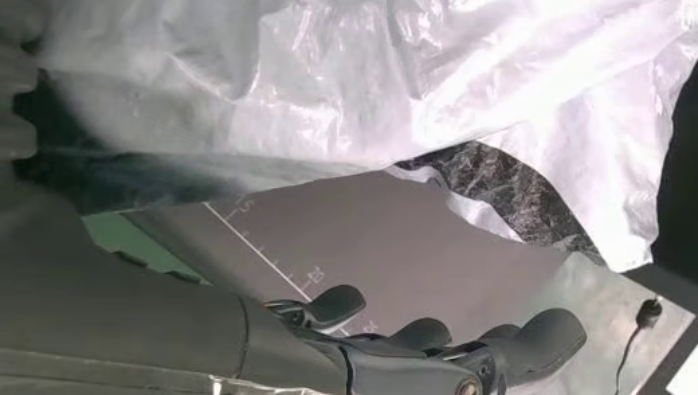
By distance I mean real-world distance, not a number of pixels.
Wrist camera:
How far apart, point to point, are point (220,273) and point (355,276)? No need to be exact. I'd say 6 centimetres.
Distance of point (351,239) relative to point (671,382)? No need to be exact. About 273 centimetres apart.
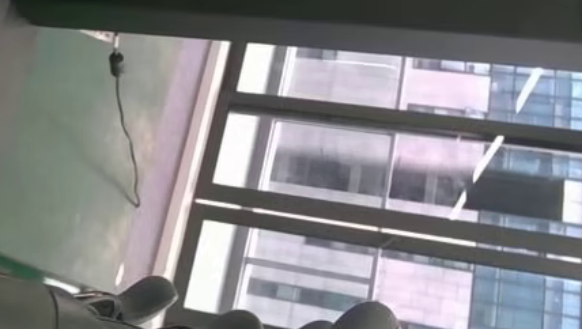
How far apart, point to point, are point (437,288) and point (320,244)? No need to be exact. I'd say 56 centimetres.
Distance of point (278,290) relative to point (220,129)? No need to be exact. About 91 centimetres apart.
